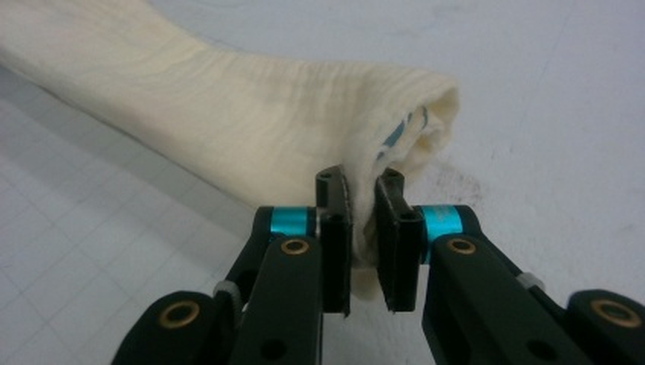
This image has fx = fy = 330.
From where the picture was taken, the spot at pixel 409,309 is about 0.081m away.
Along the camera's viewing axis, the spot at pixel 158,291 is 0.126m out.
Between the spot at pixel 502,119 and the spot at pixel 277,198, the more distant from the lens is the spot at pixel 502,119.
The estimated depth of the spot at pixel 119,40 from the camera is 0.181m.
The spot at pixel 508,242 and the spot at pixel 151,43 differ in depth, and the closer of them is the spot at pixel 508,242.
